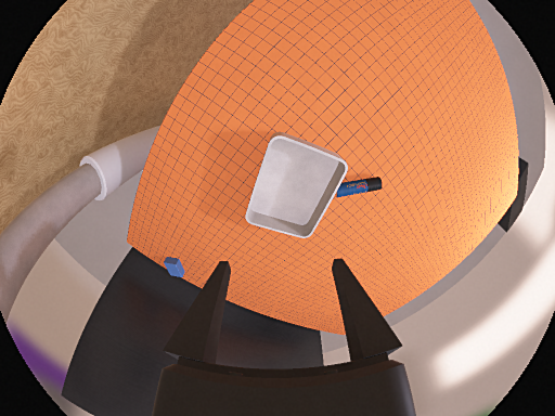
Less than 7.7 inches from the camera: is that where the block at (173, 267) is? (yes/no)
No

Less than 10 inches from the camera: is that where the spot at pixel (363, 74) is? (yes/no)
Yes

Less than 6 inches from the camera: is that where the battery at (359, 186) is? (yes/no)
No

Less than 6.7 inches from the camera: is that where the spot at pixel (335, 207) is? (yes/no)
No

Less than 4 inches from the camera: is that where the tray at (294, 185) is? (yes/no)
No

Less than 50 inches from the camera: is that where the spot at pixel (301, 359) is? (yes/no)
Yes

